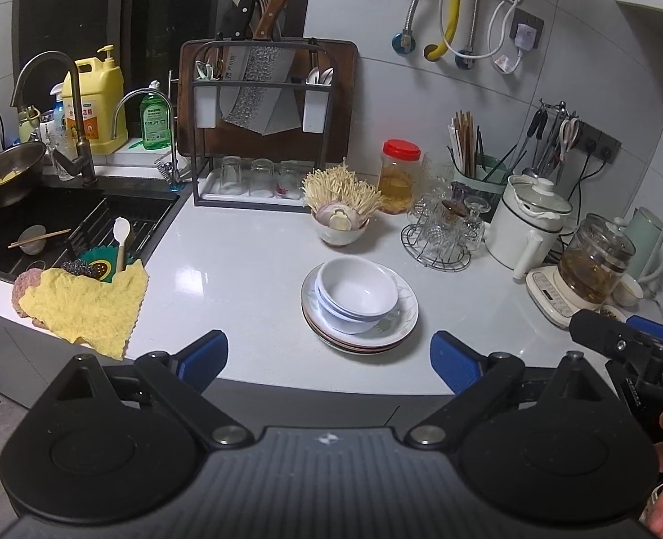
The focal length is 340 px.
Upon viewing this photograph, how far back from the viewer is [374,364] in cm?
48.7

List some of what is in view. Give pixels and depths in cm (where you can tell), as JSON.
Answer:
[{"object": "knife rack", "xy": [262, 123], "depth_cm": 63.2}, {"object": "black sink", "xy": [37, 226]}]

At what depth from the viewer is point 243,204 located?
739mm

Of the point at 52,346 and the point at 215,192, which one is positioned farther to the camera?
the point at 215,192

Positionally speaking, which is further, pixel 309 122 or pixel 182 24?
pixel 182 24

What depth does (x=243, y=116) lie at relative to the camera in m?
0.618

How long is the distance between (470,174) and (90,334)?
33.83 inches

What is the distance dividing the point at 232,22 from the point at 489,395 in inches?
26.47

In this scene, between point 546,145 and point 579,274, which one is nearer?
point 579,274

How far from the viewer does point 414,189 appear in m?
0.806

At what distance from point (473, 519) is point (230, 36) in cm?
69.0

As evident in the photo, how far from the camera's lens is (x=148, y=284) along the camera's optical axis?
1.734ft

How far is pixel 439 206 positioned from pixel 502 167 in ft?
0.999

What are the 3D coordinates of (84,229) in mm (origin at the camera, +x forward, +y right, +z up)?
(654, -602, 90)

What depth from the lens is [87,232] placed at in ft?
2.190

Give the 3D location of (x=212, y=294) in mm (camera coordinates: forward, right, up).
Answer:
(541, -199, -42)

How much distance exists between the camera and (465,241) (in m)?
0.673

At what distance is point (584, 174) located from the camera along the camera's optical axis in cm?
81.3
